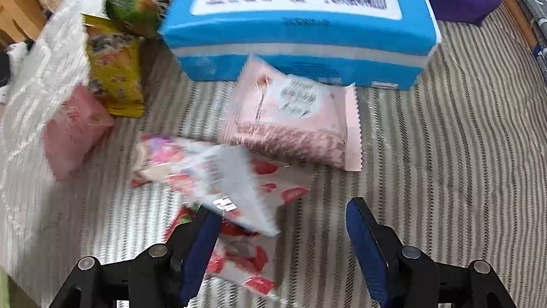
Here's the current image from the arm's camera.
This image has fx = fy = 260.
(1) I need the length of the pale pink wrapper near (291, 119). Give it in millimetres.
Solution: 78 millimetres
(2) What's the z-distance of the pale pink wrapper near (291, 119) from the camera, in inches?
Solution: 5.5 inches
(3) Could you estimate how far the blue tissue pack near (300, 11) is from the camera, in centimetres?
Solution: 11.7 centimetres
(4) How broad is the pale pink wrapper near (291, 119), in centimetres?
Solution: 4.6 centimetres
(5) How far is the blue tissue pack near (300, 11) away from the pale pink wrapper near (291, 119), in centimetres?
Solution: 5.8 centimetres
